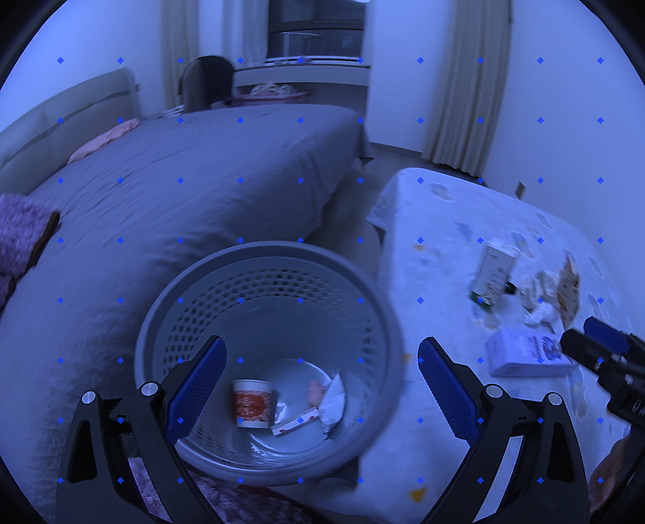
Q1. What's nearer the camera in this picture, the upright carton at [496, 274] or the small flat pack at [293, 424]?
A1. The upright carton

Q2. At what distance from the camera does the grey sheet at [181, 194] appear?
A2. 38.6 cm

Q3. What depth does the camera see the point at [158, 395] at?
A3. 6.1 cm

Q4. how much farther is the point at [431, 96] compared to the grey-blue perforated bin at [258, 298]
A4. 112.9 cm

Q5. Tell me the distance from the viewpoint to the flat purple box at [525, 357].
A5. 17.9 cm

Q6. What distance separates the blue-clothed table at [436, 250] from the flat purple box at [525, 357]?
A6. 20.1 cm

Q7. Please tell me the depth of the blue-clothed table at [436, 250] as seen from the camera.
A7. 33.7 cm

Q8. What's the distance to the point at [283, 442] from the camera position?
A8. 34.2 cm

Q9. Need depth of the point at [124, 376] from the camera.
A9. 21.5 cm

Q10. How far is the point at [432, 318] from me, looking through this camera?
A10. 25.3 cm

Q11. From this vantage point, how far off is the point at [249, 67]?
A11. 193.5 cm

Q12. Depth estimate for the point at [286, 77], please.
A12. 183.7 cm

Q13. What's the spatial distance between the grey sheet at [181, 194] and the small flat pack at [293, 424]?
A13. 45.3 cm

